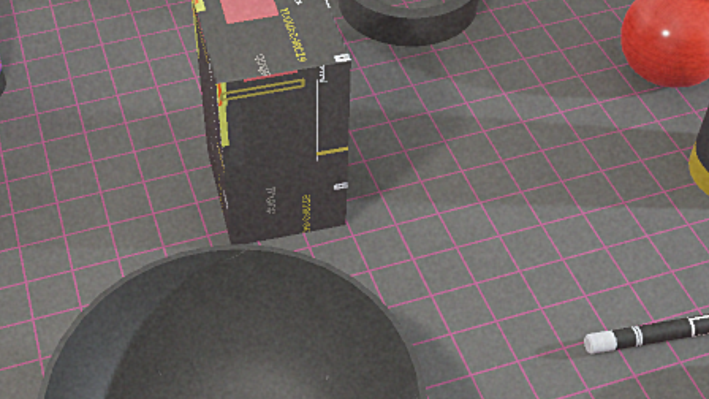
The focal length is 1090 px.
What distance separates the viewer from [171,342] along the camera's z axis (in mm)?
532

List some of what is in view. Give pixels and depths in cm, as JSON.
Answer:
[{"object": "box", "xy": [274, 103], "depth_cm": 52.8}]

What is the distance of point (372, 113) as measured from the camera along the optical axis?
0.674 m

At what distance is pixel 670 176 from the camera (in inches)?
25.44

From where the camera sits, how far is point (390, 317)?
0.497 metres

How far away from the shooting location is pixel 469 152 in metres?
0.654

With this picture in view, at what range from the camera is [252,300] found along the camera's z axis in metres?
0.535

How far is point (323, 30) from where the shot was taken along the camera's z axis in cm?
53.4
